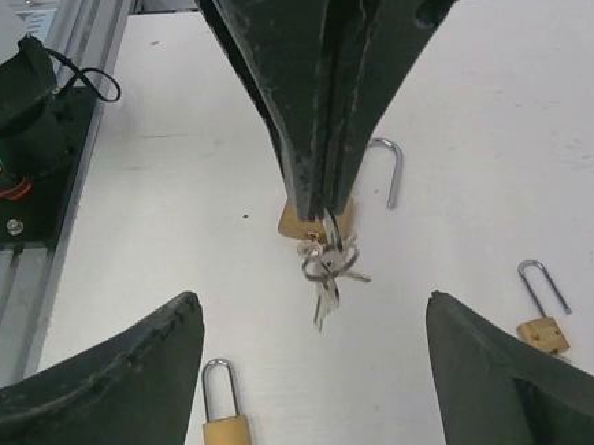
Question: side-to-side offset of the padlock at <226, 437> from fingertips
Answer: Probably 6.2 centimetres to the left.

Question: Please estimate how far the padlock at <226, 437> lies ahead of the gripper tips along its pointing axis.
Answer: Approximately 4.4 centimetres.

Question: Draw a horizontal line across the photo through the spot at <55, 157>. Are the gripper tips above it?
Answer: No.

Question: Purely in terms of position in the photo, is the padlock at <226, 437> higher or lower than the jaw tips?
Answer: The padlock at <226, 437> is lower in the photo.

